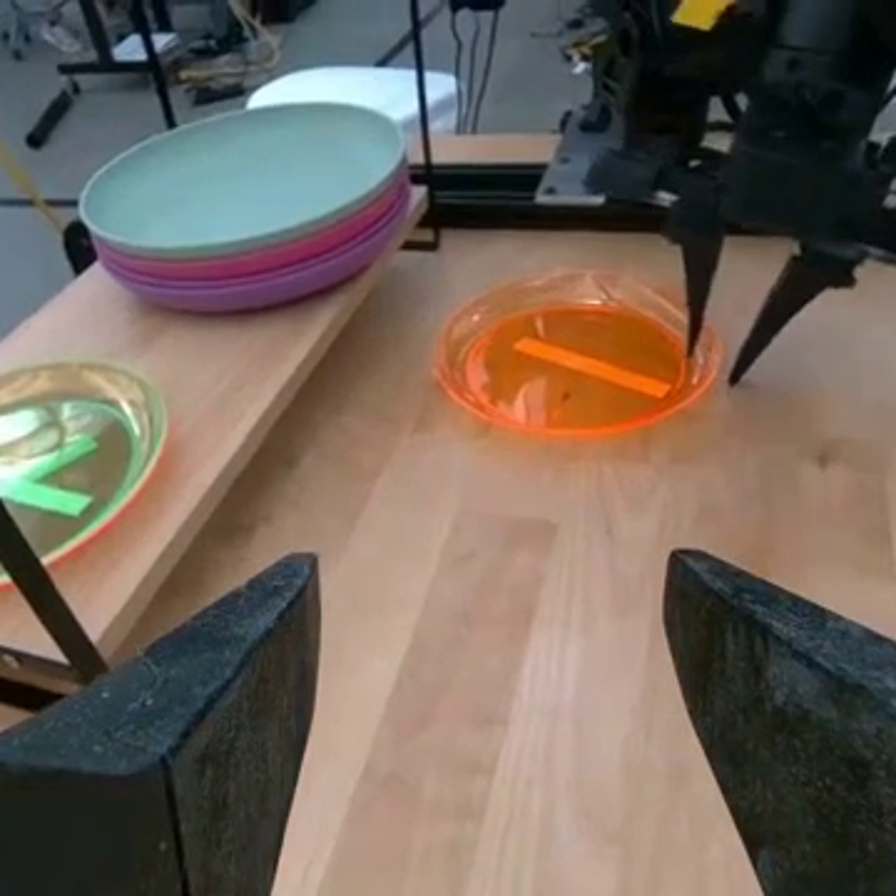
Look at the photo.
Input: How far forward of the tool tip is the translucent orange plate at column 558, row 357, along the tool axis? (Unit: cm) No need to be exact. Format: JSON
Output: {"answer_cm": 37}
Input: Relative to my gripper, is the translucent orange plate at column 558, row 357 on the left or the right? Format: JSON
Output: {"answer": "right"}
